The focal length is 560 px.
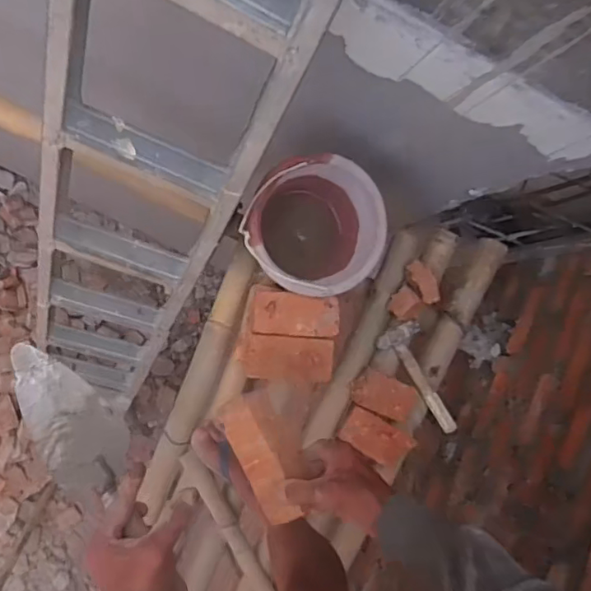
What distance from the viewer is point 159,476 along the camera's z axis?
109.0 centimetres

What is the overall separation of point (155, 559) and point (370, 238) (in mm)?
719

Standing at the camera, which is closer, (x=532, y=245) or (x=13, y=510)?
(x=532, y=245)

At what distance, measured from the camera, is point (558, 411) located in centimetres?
104.7

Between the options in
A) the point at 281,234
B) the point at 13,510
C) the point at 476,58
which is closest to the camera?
the point at 476,58

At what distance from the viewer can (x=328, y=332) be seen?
103.6 centimetres

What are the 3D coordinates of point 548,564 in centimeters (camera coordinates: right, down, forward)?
(39.1, 42.2, 90.4)

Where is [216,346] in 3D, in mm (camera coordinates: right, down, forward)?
(-161, 102, 1101)

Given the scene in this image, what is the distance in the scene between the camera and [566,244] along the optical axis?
3.969 feet

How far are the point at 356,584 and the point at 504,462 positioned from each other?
1.516 ft

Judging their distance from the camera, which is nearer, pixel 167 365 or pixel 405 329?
pixel 405 329

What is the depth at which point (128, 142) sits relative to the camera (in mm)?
882

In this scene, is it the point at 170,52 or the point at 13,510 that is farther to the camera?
the point at 13,510

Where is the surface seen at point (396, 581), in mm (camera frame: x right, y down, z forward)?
(207, 599, 1168)

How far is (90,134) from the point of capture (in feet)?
2.815

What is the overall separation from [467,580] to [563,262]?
2.768 ft

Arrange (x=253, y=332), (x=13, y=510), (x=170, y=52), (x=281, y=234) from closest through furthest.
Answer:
1. (x=253, y=332)
2. (x=281, y=234)
3. (x=170, y=52)
4. (x=13, y=510)

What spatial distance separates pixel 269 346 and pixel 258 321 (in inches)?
1.97

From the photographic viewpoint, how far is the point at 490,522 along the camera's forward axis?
1.049 metres

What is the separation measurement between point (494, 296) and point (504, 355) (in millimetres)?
160

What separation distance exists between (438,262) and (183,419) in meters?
0.598

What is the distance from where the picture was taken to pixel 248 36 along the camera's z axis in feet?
2.126

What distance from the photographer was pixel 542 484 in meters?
1.009
